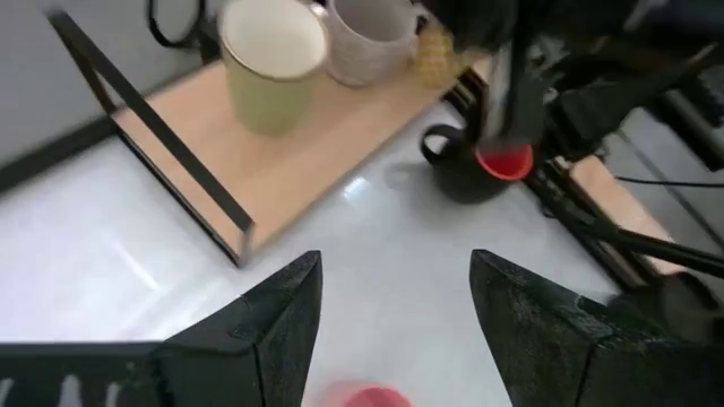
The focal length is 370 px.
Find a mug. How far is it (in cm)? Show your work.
Position in the image: (273, 32)
Endpoints: (226, 67), (321, 67)
Span in pixels = 321 - 226 = 95 px
Actual span ≈ 8.5 cm
Depth = focal length × actual span / span in pixels = 370 × 8.5 / 95 = 33.1 cm
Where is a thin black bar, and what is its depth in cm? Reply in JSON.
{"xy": [94, 63], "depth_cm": 24.5}
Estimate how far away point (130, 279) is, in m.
0.37
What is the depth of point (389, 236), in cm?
48.1
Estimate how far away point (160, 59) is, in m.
1.33
